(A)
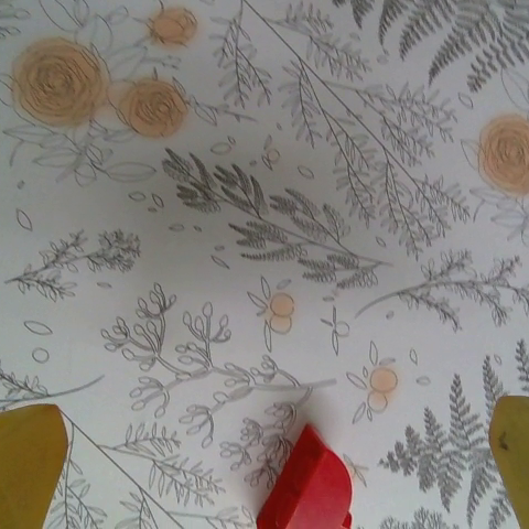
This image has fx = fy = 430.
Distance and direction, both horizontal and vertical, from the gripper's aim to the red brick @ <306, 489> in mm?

Right by 12 millimetres, then down by 71 millimetres

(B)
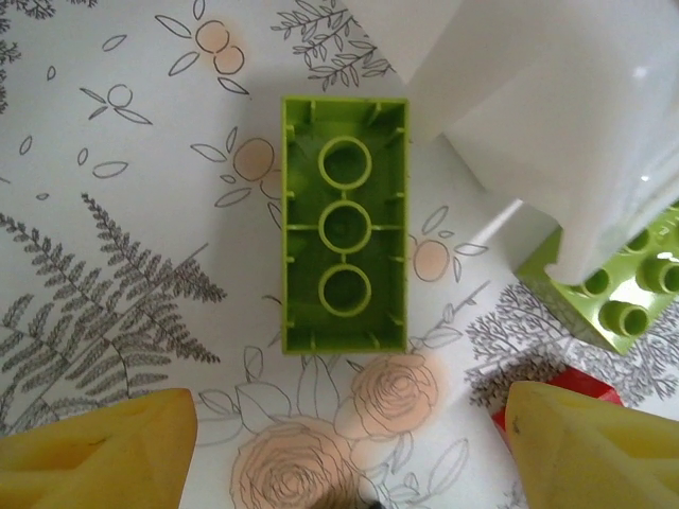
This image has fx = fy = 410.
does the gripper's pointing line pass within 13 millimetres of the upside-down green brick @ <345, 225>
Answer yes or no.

No

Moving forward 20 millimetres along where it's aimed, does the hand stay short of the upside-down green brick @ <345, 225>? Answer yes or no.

Yes

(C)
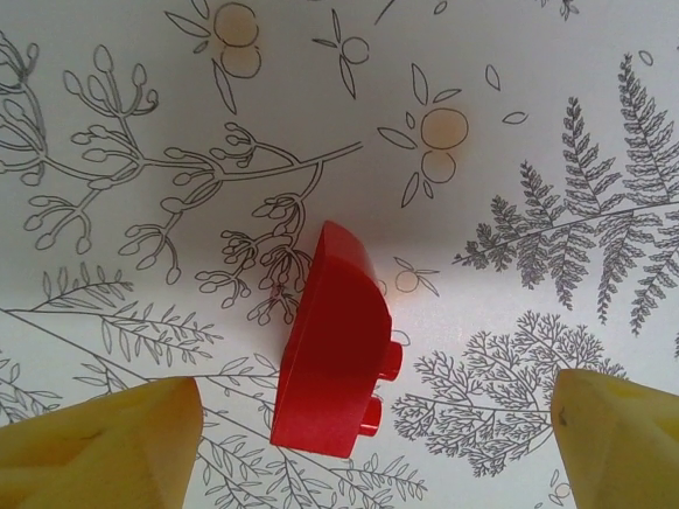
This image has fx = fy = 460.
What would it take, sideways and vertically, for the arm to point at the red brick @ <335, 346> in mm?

Left by 9 millimetres, then up by 6 millimetres

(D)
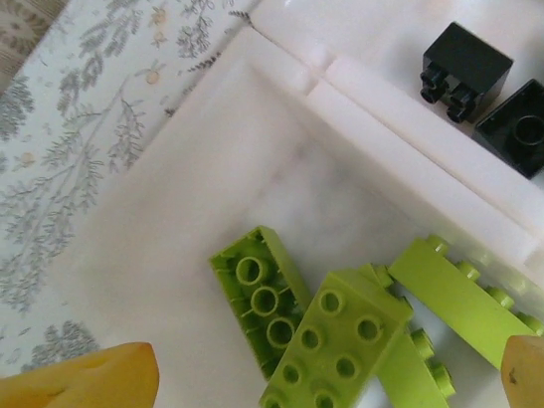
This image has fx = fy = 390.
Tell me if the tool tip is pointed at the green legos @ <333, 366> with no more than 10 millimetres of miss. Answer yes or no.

No

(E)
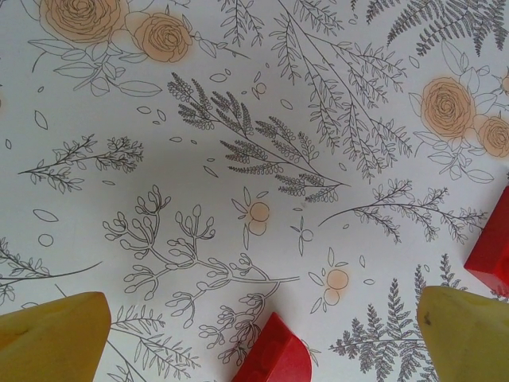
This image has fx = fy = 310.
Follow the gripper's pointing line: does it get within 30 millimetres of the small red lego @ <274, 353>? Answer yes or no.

No

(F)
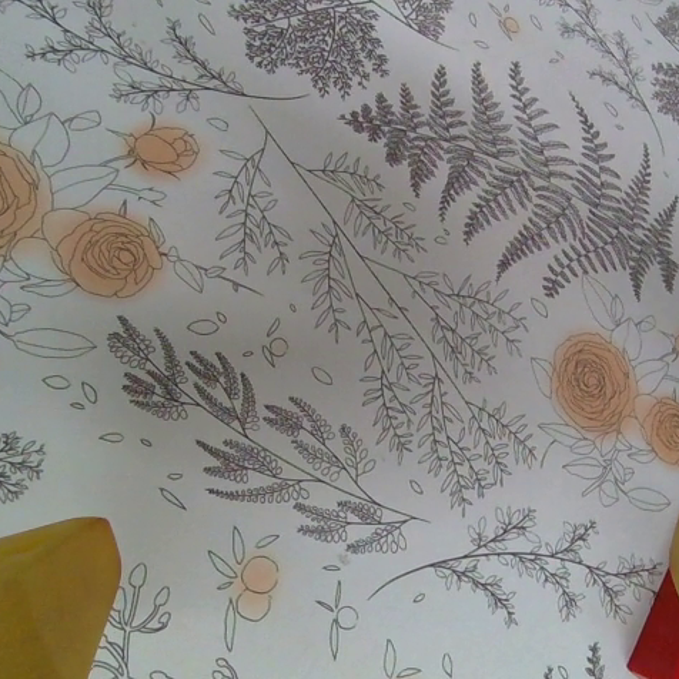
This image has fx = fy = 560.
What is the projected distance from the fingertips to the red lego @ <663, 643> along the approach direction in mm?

54 millimetres

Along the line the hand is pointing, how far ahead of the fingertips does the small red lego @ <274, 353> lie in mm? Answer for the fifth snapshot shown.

22 millimetres

